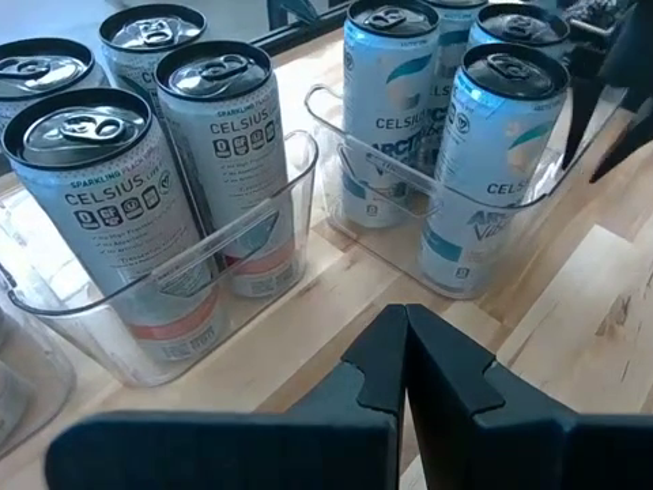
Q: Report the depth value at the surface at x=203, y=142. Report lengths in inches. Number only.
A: 8.6
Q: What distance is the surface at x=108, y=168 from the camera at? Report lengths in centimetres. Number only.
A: 19.0
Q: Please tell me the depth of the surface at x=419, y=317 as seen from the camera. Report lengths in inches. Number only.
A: 3.7
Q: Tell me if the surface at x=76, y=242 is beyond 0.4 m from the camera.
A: No.
